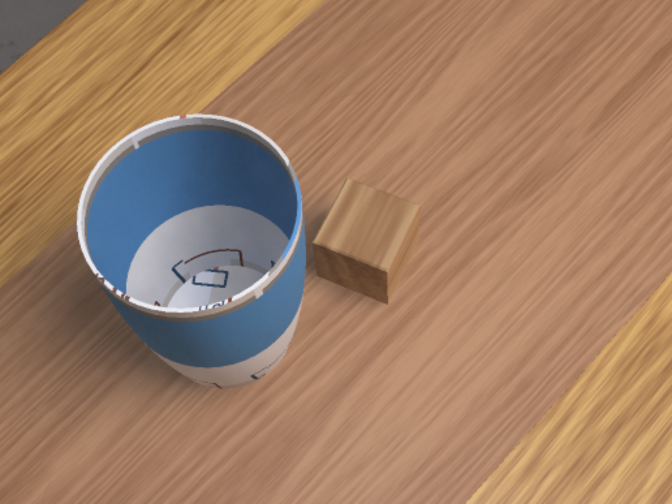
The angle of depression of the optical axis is 63 degrees.
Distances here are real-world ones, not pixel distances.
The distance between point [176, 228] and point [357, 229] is 70 mm.
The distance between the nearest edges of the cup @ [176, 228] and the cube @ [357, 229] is 10 mm.
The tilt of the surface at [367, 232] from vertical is 90 degrees.
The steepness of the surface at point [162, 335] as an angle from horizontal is 87 degrees.
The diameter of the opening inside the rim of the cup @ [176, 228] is 72 mm.
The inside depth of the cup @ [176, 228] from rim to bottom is 95 mm.
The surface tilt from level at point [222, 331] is 88 degrees.
